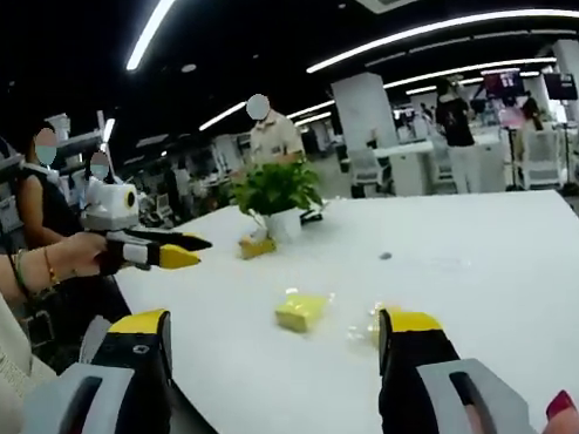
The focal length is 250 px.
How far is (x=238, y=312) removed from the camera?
0.594 metres

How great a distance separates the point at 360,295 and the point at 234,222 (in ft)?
3.792

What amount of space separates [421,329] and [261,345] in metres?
0.447

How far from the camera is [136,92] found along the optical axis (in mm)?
3160

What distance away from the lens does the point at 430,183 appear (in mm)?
3085

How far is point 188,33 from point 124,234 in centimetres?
327.1

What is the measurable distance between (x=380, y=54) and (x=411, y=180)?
3.360 meters

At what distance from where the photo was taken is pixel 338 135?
582.3 cm

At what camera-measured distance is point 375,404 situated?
0.266 metres

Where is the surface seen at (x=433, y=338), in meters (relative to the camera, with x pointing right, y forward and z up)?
(0.053, 0.072, -0.045)

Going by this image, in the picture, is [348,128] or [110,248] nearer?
[110,248]

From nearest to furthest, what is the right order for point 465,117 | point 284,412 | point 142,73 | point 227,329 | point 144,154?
point 284,412 → point 227,329 → point 465,117 → point 142,73 → point 144,154

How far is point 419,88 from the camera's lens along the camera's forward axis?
5147mm

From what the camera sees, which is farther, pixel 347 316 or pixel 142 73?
pixel 142 73

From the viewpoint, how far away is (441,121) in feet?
7.638

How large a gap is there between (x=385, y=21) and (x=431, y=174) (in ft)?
8.296

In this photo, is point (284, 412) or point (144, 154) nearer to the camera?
point (284, 412)

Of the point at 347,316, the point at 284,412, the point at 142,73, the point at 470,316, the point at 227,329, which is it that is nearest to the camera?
the point at 284,412

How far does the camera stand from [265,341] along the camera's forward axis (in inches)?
18.35

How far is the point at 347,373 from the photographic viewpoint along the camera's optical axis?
0.340 m

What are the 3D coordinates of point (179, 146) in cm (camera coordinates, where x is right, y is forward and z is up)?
(-264.1, 541.3, 170.7)

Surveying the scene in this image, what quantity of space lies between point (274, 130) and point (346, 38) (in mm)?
2981

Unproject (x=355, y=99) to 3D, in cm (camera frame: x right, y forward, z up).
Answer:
(164.9, 540.1, 283.5)
